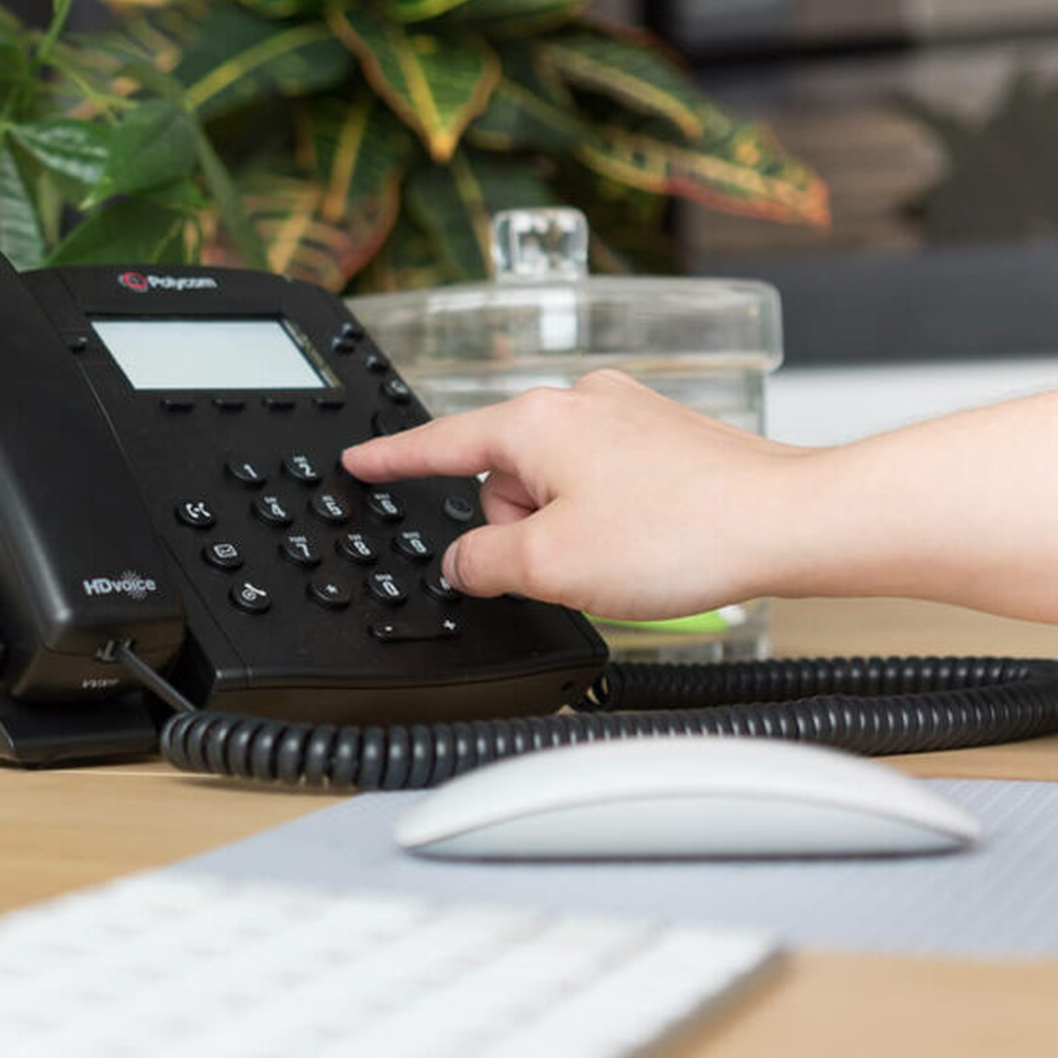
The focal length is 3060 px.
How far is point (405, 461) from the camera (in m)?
0.835
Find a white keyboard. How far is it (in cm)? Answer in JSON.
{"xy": [240, 977], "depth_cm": 52.6}
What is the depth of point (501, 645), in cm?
81.3
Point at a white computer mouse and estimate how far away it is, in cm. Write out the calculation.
Location: (686, 802)
Endpoints: (395, 824), (958, 807)
Size in the image = √((958 - 395)² + (824 - 807)²) = 563 px
Actual size ≈ 11.3 cm
Depth = focal length × actual size / size in the image = 3060 × 11.3 / 563 = 61.4 cm
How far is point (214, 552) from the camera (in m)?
0.790
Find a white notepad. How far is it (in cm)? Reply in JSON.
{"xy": [796, 904], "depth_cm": 59.0}
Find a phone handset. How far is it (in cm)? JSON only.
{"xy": [31, 463], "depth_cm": 77.9}
